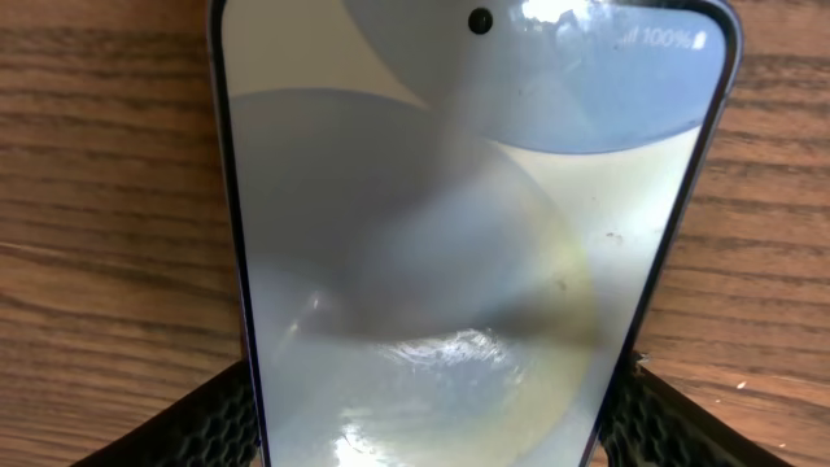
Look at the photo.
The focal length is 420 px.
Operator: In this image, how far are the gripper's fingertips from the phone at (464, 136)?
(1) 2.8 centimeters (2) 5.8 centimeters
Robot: 2
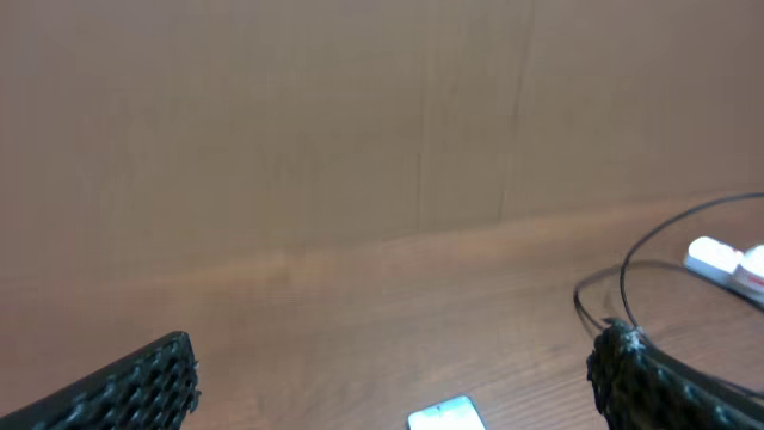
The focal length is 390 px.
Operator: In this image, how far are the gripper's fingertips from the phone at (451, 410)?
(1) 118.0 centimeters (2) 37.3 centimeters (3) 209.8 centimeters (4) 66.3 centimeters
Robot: 2
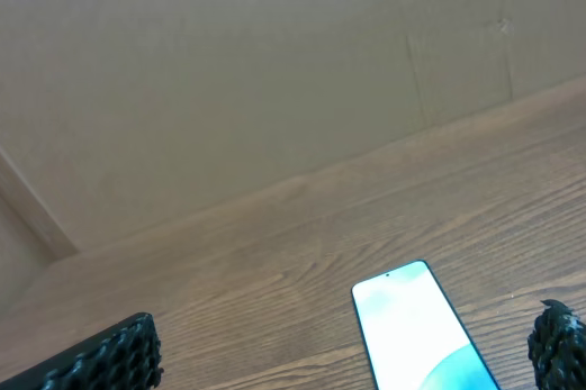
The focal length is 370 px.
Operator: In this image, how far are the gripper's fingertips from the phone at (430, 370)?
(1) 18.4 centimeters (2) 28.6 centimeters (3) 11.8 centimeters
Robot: 1
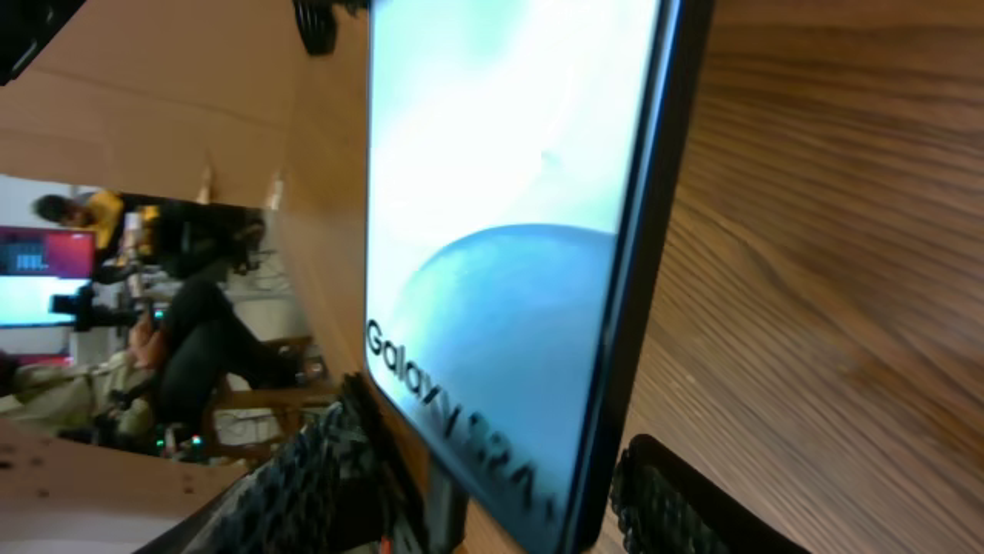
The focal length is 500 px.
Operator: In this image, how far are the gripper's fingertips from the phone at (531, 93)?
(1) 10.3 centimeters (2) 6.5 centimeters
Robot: 2
